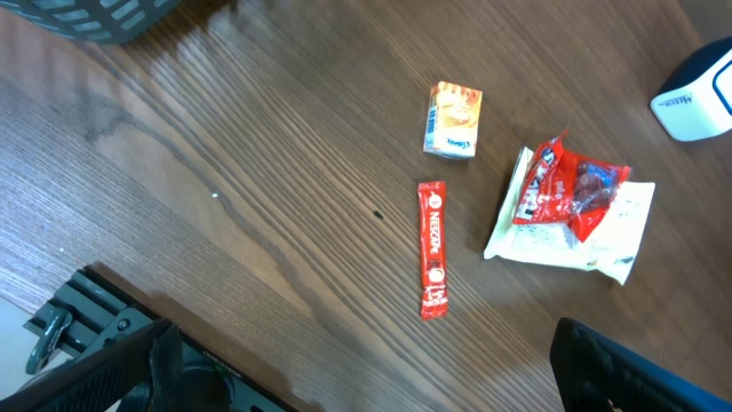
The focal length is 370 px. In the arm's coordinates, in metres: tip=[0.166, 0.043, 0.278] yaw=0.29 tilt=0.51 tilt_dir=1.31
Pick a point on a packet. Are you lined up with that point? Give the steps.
Packet: pixel (573, 182)
Going straight down, the gripper lands at: (283, 230)
Gap right in the picture ≈ 0.298 m
Gap up in the picture ≈ 0.054 m
Picture right, in the arm's axes = (cos(yaw), sin(yaw)) = (cos(0.29), sin(0.29)) = (0.958, 0.286)
Picture up, in the arm's axes = (-sin(yaw), cos(yaw)) = (-0.286, 0.958)
Move = gap right · picture right + gap up · picture up = 0.298 · (0.958, 0.286) + 0.054 · (-0.286, 0.958) = (0.270, 0.137) m
New position = tip + move = (0.166, 0.043) + (0.270, 0.137) = (0.436, 0.180) m
Length of the move = √(0.270² + 0.137²) = 0.303 m
Lined up (within 0.02 m)? 0.303 ≥ 0.02, so no
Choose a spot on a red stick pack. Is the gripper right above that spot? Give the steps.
Red stick pack: pixel (432, 190)
Going straight down, the gripper lands at: (283, 230)
Gap right in the picture ≈ 0.162 m
Gap up in the picture ≈ 0.043 m
Picture right, in the arm's axes = (cos(yaw), sin(yaw)) = (cos(0.29), sin(0.29)) = (0.958, 0.286)
Picture up, in the arm's axes = (-sin(yaw), cos(yaw)) = (-0.286, 0.958)
Move = gap right · picture right + gap up · picture up = 0.162 · (0.958, 0.286) + 0.043 · (-0.286, 0.958) = (0.143, 0.088) m
New position = tip + move = (0.166, 0.043) + (0.143, 0.088) = (0.309, 0.131) m
Length of the move = √(0.143² + 0.088²) = 0.168 m
Lined up (within 0.02 m)? 0.168 ≥ 0.02, so no
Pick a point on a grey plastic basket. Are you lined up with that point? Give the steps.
Grey plastic basket: pixel (97, 21)
Going straight down, the gripper lands at: (283, 230)
Gap right in the picture ≈ -0.136 m
Gap up in the picture ≈ 0.160 m
Picture right, in the arm's axes = (cos(yaw), sin(yaw)) = (cos(0.29), sin(0.29)) = (0.958, 0.286)
Picture up, in the arm's axes = (-sin(yaw), cos(yaw)) = (-0.286, 0.958)
Move = gap right · picture right + gap up · picture up = -0.136 · (0.958, 0.286) + 0.160 · (-0.286, 0.958) = (-0.176, 0.114) m
New position = tip + move = (0.166, 0.043) + (-0.176, 0.114) = (-0.010, 0.157) m
Length of the move = √((-0.176)² + 0.114²) = 0.210 m
Lined up (within 0.02 m)? 0.210 ≥ 0.02, so no
